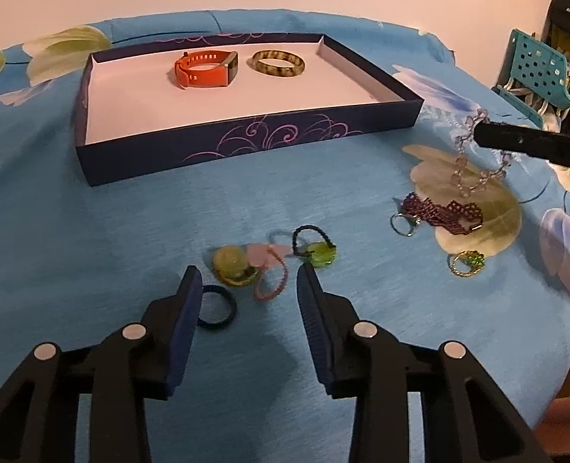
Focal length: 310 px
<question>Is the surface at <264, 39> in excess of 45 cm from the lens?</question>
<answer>No.</answer>
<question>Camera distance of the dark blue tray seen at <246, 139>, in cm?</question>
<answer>20.0 cm.</answer>
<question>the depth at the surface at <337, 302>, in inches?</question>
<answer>3.7 in.</answer>
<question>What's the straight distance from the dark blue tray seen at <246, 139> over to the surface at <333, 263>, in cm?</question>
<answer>10.1 cm.</answer>
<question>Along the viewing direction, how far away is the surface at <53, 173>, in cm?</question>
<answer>16.5 cm.</answer>
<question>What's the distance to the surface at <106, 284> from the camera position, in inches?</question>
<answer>5.1 in.</answer>
